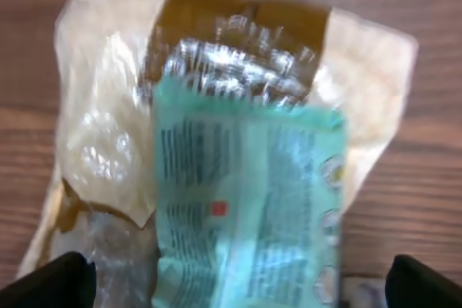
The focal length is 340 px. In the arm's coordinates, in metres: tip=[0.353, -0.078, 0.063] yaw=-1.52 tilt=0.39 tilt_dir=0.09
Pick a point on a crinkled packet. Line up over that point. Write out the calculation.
Crinkled packet: pixel (242, 204)
Where the gripper would land: (231, 246)
Offset right in the image ≈ 0.004 m
Offset up in the image ≈ 0.014 m
Image right, in the arm's axes = (cos(yaw), sin(yaw)) = (cos(-1.52), sin(-1.52)) = (0.051, -0.999)
Image up, in the arm's axes = (-sin(yaw), cos(yaw)) = (0.999, 0.051)
Move = offset right × image right + offset up × image up = 0.004 × (0.051, -0.999) + 0.014 × (0.999, 0.051) = (0.014, -0.003) m
Target = tip + move = (0.353, -0.078) + (0.014, -0.003) = (0.367, -0.081) m
Distance to move = √(0.014² + (-0.003)²) = 0.014 m
Lined up before moving (within 0.02 m)? 0.014 < 0.02, so yes
